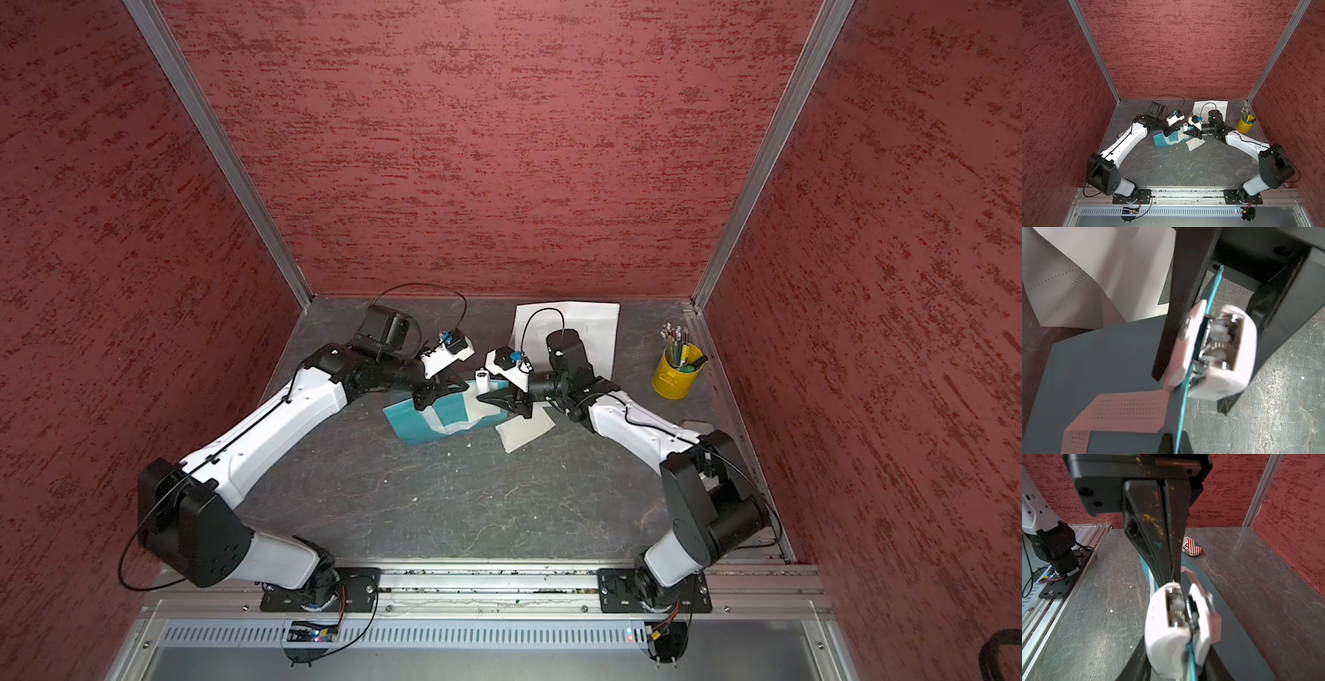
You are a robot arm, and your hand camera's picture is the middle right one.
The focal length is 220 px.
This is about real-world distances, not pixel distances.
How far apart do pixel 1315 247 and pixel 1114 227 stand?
0.205 metres

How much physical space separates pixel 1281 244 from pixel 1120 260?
178 mm

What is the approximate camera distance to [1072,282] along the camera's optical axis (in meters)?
0.267

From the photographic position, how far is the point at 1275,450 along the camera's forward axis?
30.6 centimetres

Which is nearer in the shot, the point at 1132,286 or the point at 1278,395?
the point at 1132,286

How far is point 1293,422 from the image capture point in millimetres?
319

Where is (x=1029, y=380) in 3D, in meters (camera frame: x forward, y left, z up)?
(0.311, 0.200, -0.051)

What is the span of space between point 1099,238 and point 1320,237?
0.190 m

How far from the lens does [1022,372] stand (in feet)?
1.029

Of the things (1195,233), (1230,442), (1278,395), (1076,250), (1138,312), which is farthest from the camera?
(1278,395)

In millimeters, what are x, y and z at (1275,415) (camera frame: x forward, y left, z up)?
(320, -145, -98)

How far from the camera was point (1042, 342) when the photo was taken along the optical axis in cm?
32.9

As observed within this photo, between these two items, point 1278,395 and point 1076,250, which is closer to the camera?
point 1076,250

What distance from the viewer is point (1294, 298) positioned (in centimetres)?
9.4

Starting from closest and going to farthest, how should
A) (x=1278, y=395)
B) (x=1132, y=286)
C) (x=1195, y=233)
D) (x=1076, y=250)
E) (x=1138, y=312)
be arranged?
(x=1195, y=233)
(x=1076, y=250)
(x=1132, y=286)
(x=1138, y=312)
(x=1278, y=395)

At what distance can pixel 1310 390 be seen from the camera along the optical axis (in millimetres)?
335

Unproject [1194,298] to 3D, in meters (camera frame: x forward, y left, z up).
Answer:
(0.103, -0.010, 0.019)

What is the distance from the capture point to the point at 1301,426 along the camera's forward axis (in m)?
0.318

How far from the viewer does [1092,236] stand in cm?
20.4

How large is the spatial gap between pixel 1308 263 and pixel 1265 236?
0.071 ft

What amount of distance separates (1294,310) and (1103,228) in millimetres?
199

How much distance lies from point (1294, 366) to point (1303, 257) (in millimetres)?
291

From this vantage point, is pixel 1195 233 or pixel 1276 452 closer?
pixel 1195 233
